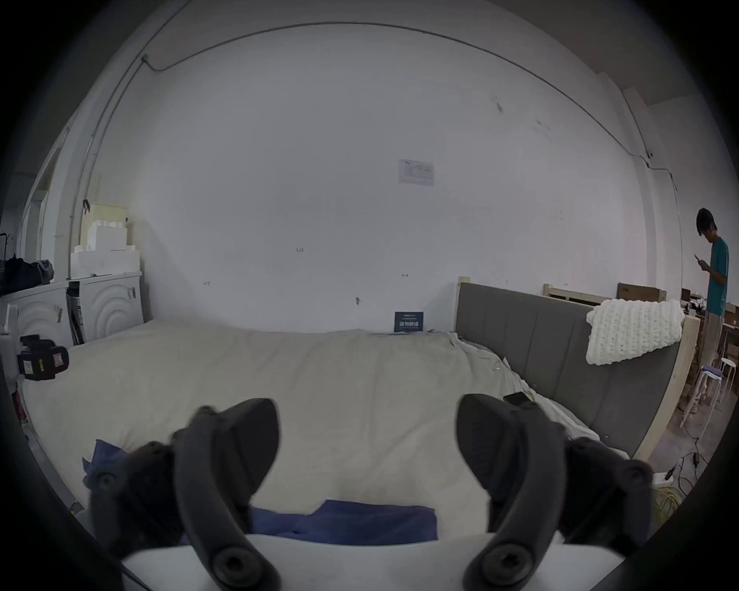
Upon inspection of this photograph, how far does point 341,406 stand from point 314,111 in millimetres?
1591

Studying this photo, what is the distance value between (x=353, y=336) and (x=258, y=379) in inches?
22.97

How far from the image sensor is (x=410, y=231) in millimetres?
1244

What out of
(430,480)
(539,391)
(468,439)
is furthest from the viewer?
(539,391)

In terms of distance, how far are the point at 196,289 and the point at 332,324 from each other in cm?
94.3

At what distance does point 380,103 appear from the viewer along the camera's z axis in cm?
110.0

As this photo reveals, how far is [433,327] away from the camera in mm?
1325

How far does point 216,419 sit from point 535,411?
119 millimetres

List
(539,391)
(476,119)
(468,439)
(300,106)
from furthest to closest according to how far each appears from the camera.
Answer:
(476,119) → (300,106) → (539,391) → (468,439)

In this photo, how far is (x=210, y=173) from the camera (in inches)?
42.37

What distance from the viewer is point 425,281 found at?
1287 mm

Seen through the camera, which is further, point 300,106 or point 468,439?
point 300,106

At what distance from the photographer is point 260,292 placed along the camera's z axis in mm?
1214

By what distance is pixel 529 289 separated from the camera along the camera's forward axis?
1.363 m

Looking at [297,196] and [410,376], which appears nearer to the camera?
[410,376]

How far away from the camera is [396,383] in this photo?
0.667 m

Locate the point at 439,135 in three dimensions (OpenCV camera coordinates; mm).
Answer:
(457, -1048, 1166)

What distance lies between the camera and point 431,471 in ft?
1.074

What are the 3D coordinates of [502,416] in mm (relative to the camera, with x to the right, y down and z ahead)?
(51, 46, 67)

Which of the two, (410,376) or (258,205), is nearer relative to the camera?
(410,376)

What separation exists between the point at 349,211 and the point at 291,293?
572 mm

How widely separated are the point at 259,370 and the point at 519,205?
181.3 centimetres

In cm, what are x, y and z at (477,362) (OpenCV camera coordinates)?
(41.4, 25.7, 76.8)
